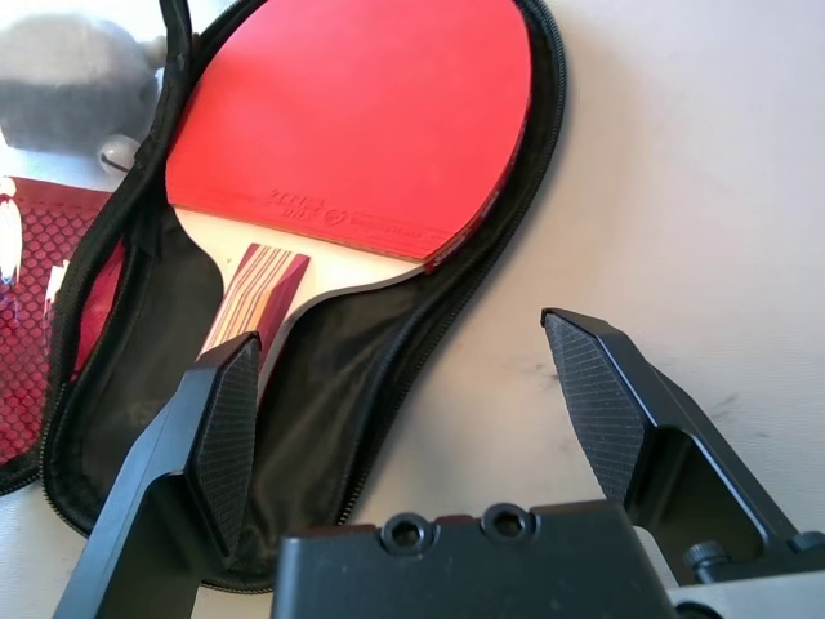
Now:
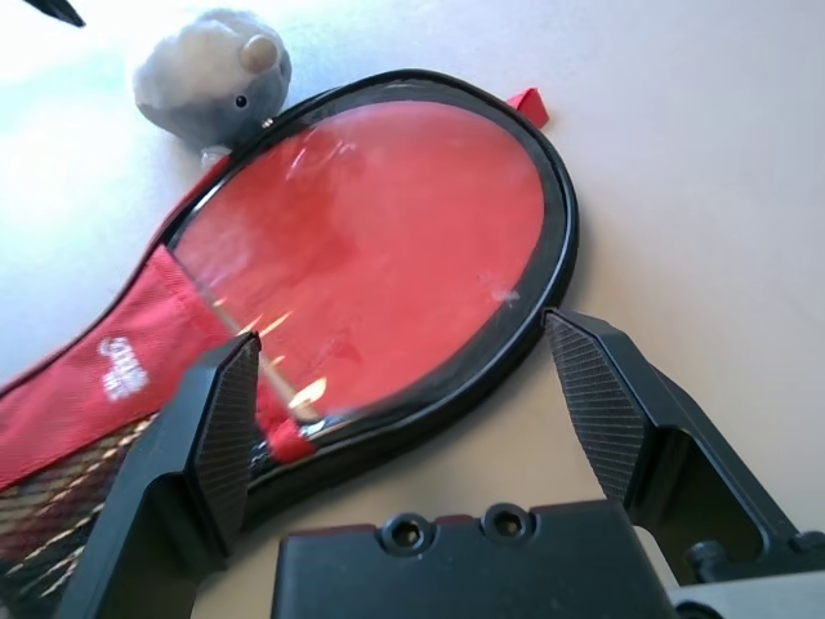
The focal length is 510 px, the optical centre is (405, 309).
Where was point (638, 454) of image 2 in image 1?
on the gripper
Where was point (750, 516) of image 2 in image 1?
on the gripper
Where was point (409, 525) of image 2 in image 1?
on the gripper
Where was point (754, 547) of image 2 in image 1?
on the gripper
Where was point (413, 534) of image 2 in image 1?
on the gripper
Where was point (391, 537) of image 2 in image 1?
on the gripper
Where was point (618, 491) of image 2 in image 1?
on the gripper
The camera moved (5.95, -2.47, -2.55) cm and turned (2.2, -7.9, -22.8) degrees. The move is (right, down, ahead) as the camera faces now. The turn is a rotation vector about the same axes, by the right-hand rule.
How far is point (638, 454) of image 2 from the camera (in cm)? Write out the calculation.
Same point in image 1: it moves with the camera, so can't triangulate
Estimated depth ≈ 8.6 cm
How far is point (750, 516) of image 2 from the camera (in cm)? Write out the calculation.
Same point in image 1: it moves with the camera, so can't triangulate
Estimated depth ≈ 6.7 cm
